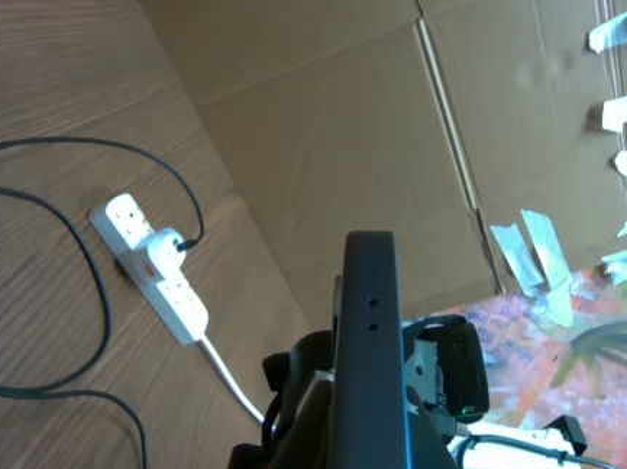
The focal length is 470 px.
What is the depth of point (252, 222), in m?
0.969
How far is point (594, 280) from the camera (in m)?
1.061
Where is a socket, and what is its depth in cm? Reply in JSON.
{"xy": [126, 230], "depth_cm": 54.7}
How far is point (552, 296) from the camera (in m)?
1.078
